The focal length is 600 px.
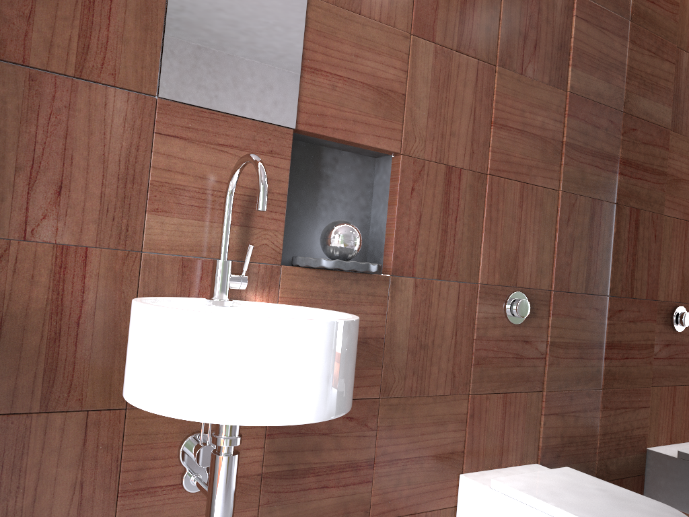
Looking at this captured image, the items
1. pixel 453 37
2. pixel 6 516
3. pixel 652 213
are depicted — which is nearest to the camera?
pixel 6 516

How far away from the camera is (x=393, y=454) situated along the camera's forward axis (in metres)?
1.57

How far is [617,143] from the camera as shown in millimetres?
2038

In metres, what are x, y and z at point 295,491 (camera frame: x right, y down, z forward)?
(-0.12, 0.55, 1.41)

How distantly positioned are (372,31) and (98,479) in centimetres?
119

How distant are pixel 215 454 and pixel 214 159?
23.9 inches

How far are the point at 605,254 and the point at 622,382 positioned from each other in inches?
16.7

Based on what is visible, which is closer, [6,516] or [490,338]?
[6,516]

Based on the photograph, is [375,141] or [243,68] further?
[375,141]

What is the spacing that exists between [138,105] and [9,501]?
79 cm

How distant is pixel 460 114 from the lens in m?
1.67

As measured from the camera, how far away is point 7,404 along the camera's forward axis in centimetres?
109

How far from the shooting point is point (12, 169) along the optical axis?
1.08m

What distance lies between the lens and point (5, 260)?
1.08m

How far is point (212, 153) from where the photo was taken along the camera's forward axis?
1286 mm

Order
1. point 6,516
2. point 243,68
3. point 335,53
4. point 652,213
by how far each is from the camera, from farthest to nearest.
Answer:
point 652,213
point 335,53
point 243,68
point 6,516

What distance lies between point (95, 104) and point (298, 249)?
0.59m

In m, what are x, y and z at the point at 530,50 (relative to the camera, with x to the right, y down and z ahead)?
(0.56, -0.63, 1.81)

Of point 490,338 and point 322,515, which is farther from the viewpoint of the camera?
point 490,338

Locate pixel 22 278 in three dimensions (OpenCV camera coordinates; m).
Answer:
(-0.59, 0.04, 1.10)

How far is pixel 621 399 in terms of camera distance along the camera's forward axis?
6.46ft

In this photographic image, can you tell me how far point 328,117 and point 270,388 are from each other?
0.75 meters

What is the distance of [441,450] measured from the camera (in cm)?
166
